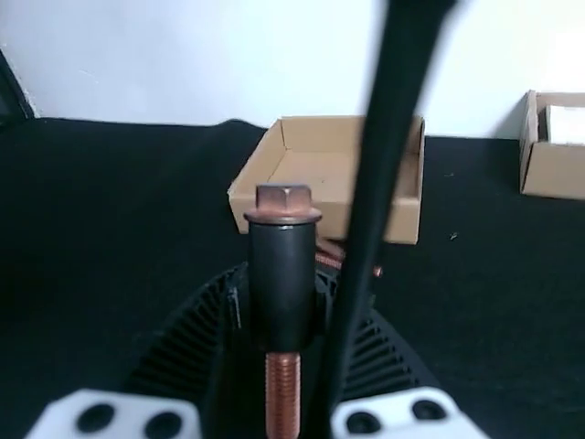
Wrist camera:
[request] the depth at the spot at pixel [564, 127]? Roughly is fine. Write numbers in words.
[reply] Thirty-four centimetres
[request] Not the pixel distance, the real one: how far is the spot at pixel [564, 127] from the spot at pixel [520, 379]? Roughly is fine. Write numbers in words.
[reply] Twenty-three centimetres
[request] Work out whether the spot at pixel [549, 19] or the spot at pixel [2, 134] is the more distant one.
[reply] The spot at pixel [2, 134]
